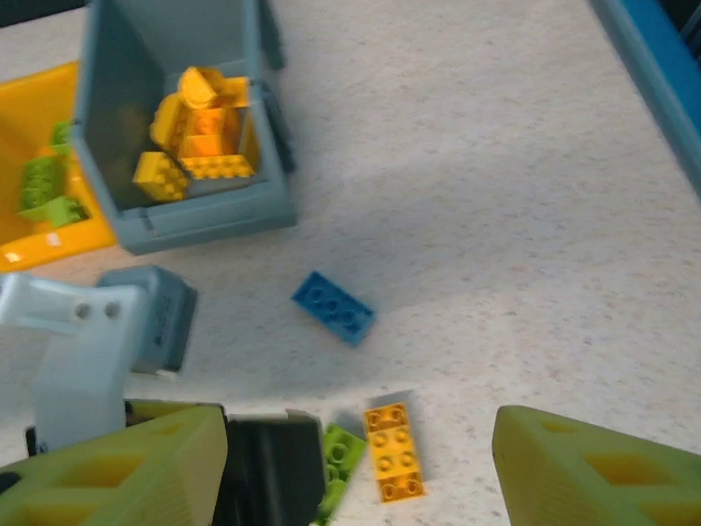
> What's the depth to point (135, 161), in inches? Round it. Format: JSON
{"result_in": 16}
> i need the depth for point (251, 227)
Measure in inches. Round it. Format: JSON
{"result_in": 15}
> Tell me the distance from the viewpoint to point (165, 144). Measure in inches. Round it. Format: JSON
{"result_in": 17}
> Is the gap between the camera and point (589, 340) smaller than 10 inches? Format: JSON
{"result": false}
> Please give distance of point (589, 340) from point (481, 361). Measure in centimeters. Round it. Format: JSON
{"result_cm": 9}
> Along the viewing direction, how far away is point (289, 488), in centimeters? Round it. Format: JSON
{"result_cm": 17}
